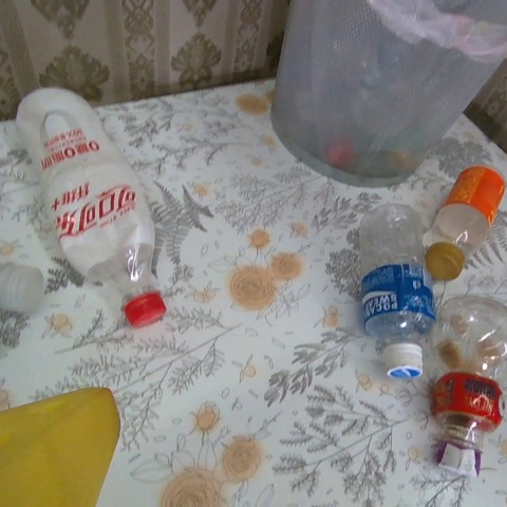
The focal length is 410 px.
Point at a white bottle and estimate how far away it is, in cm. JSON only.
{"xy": [88, 206], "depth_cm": 32.7}
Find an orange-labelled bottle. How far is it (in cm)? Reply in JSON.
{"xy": [467, 218], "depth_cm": 44.6}
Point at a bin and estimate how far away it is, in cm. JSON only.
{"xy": [394, 94], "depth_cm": 38.4}
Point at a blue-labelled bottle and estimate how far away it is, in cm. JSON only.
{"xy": [396, 290], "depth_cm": 34.7}
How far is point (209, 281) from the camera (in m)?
0.367
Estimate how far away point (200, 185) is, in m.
0.426
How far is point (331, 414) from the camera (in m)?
0.331
